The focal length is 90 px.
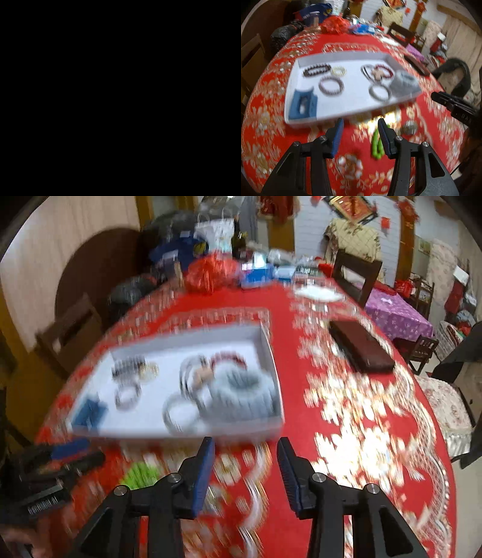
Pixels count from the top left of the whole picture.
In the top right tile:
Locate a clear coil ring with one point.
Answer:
[339, 71]

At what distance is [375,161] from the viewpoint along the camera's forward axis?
0.137m

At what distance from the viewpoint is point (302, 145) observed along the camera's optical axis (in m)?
0.069

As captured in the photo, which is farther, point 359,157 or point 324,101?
point 324,101

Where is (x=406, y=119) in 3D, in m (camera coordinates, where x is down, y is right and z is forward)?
(0.049, 0.113, 0.202)

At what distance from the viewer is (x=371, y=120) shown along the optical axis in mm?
186

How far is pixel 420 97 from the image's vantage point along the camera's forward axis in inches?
10.28

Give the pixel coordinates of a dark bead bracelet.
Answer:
[316, 70]

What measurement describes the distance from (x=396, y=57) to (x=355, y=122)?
1.312ft

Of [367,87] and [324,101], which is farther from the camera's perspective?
[367,87]

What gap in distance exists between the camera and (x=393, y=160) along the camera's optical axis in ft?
0.462

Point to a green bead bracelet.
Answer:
(377,147)

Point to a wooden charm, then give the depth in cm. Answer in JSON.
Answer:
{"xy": [377, 73], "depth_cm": 26.1}

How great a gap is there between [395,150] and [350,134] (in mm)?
107

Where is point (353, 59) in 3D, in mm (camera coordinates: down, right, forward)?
(-137, -22, 303)

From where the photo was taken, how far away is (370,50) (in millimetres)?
390

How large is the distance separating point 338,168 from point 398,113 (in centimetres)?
17.6

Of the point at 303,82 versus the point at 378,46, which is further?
the point at 378,46

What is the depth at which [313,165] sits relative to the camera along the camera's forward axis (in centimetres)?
4.6

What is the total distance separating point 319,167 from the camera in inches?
1.80

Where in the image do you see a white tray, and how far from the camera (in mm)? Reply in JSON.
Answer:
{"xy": [290, 96], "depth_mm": 159}

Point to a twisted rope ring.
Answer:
(330, 85)

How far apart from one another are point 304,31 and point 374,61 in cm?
66.6
